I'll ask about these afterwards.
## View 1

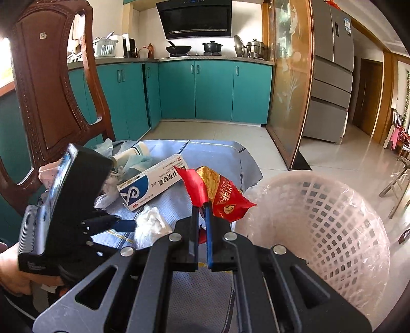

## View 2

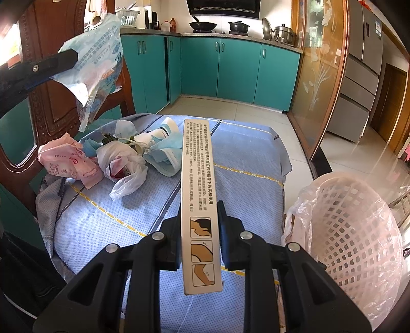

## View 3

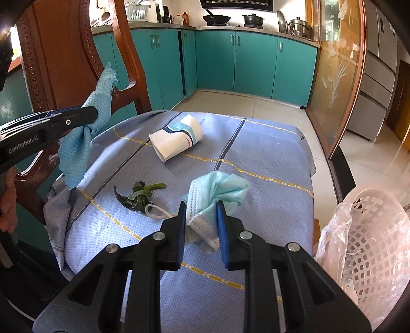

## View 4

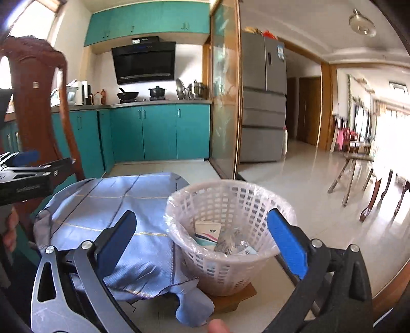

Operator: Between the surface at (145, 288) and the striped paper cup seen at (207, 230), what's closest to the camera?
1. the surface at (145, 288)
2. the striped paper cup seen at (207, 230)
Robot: 1
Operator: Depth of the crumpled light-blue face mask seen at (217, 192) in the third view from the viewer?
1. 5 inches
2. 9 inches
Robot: 1
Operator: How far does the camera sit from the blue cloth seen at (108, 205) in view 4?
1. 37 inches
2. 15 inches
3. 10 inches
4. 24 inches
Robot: 2
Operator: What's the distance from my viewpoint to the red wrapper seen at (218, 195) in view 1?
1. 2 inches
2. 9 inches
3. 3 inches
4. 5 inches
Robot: 4
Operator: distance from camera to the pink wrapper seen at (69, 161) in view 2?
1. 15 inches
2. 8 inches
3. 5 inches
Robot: 2
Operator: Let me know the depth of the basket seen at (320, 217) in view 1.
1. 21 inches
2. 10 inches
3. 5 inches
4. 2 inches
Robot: 2
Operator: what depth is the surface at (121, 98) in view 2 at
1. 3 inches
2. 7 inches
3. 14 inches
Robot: 3
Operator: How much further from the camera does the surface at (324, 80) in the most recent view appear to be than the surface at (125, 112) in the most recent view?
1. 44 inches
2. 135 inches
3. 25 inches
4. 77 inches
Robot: 1
